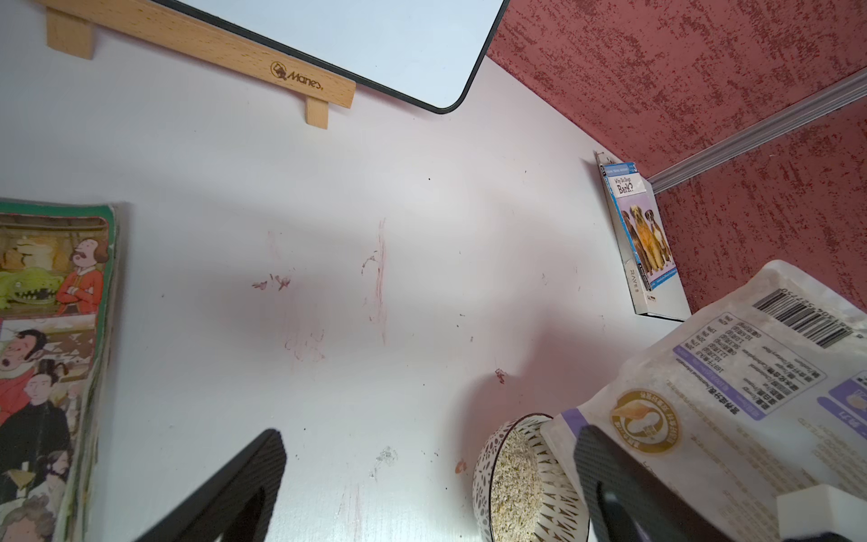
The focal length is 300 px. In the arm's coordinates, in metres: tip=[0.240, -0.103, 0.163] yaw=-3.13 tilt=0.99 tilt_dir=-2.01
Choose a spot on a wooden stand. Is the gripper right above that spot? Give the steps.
Wooden stand: at (142, 19)
Spot straight below the gripper: (311, 419)
Offset right in the picture ~ -0.139 m
Offset up in the picture ~ 0.210 m
Picture right, in the arm's axes = (cos(yaw), sin(yaw)) = (cos(-3.13), sin(-3.13)) = (-1.000, -0.012)
Picture up, in the arm's axes = (-sin(yaw), cos(yaw)) = (0.012, -1.000)
Move = offset right * picture right + offset up * picture up = -0.139 * (-1.000, -0.012) + 0.210 * (0.012, -1.000) = (0.142, -0.208) m
New position = tip + move = (0.240, -0.103) + (0.142, -0.208) = (0.382, -0.311) m
Length of the move = sqrt(0.142**2 + (-0.208)**2) = 0.252 m
Lined up (within 0.02 m)? 0.252 >= 0.02, so no
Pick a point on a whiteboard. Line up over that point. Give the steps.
Whiteboard: at (411, 49)
Spot straight below the gripper: (311, 419)
Offset right in the picture ~ 0.025 m
Offset up in the picture ~ 0.274 m
Picture right, in the arm's axes = (cos(yaw), sin(yaw)) = (cos(-3.13), sin(-3.13)) = (-1.000, -0.012)
Picture up, in the arm's axes = (-sin(yaw), cos(yaw)) = (0.012, -1.000)
Move = offset right * picture right + offset up * picture up = 0.025 * (-1.000, -0.012) + 0.274 * (0.012, -1.000) = (-0.022, -0.274) m
New position = tip + move = (0.240, -0.103) + (-0.022, -0.274) = (0.218, -0.377) m
Length of the move = sqrt((-0.022)**2 + (-0.274)**2) = 0.275 m
Lined up before moving (within 0.02 m)? 0.275 >= 0.02, so no
